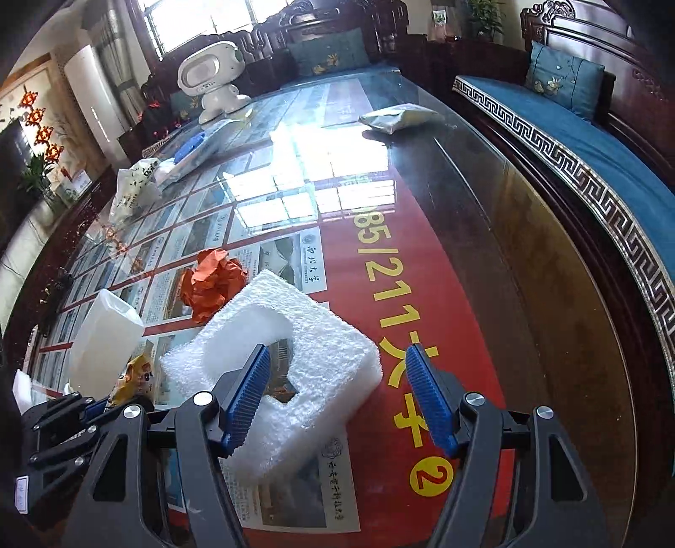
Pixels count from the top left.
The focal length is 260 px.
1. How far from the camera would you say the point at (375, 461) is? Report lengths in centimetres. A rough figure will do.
About 12 centimetres.
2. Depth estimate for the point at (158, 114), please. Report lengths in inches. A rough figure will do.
About 50 inches.
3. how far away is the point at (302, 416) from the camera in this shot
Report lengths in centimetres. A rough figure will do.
About 9 centimetres.
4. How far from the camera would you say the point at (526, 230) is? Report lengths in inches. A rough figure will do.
About 7 inches.
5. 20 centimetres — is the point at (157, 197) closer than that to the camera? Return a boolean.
False
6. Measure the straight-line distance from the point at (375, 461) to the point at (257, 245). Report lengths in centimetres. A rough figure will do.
About 20 centimetres.
